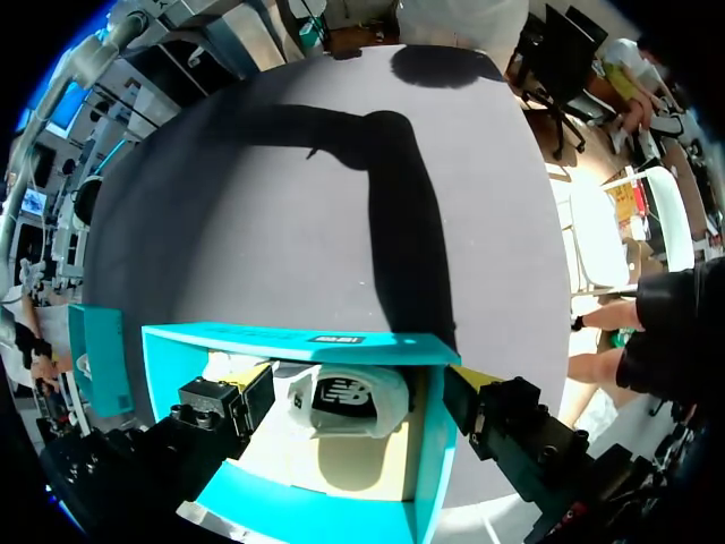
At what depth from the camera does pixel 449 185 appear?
1.037 ft

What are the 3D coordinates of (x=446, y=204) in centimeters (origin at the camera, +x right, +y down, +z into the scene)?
(12.2, -10.4, 31.4)

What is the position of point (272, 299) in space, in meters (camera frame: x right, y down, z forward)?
(-0.130, 0.033, 0.337)

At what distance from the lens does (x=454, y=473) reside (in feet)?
0.855

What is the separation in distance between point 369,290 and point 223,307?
0.244 m

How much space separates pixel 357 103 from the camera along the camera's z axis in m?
0.358

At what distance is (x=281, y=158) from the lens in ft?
1.201

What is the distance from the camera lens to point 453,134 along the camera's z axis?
0.324 meters

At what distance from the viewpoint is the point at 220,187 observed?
1.257ft

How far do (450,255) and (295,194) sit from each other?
24.9 centimetres

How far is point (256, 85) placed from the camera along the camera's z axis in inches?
16.41

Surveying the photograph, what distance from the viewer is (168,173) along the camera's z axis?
430 mm

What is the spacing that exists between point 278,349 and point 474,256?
0.873 ft

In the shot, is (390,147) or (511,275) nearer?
(511,275)

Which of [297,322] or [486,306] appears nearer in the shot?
[486,306]

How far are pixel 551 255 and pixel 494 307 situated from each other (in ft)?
0.434

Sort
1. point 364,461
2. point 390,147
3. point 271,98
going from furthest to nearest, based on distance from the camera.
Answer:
point 271,98, point 390,147, point 364,461

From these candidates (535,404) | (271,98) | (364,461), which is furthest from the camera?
(271,98)

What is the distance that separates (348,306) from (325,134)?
0.292 meters

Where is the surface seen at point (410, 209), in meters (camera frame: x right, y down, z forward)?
(0.070, -0.096, 0.321)

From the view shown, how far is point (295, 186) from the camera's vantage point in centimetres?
35.4

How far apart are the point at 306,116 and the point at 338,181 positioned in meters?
0.177

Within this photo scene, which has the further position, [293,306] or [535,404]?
[293,306]
